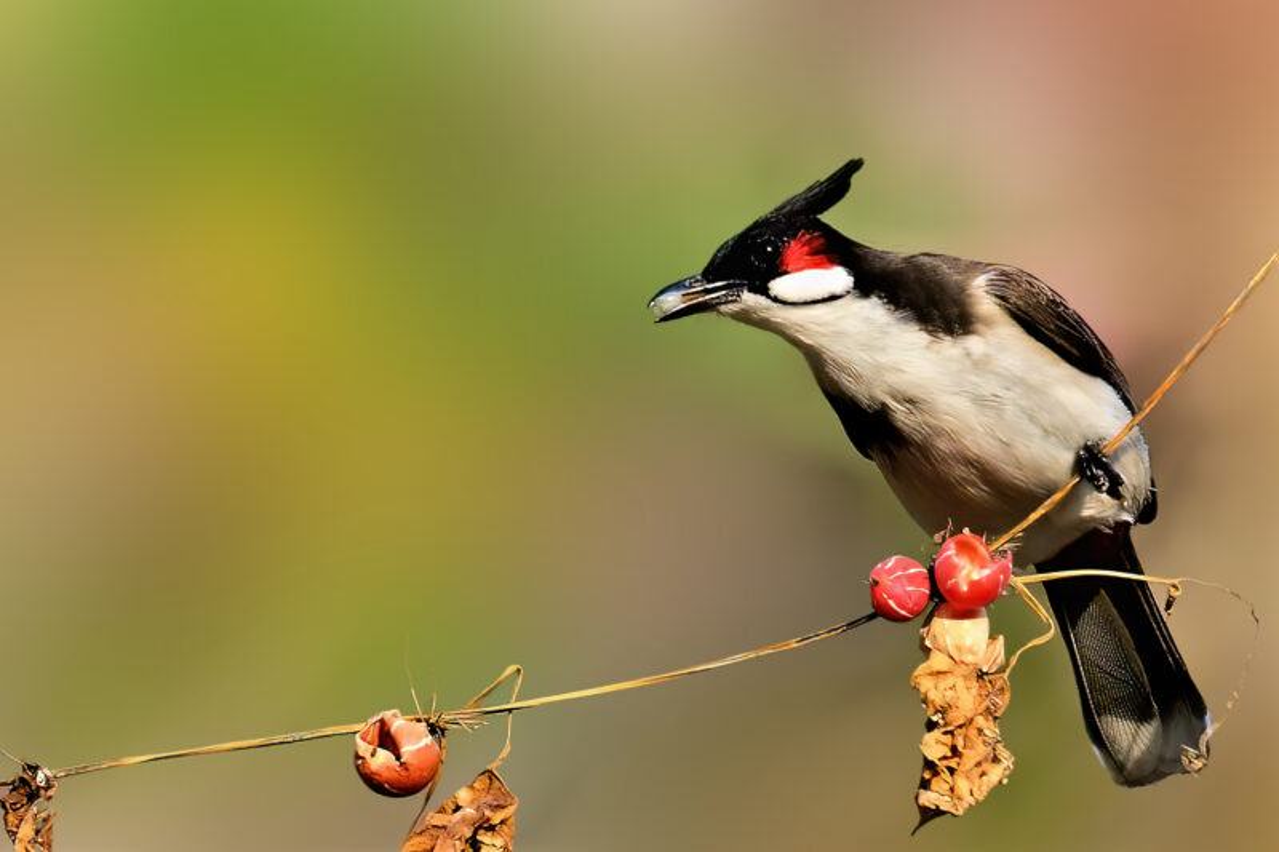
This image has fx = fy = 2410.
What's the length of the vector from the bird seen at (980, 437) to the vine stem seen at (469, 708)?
20.5 centimetres
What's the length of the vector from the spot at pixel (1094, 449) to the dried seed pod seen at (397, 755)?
23.2 centimetres
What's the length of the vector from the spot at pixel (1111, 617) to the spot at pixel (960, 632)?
21.1 centimetres
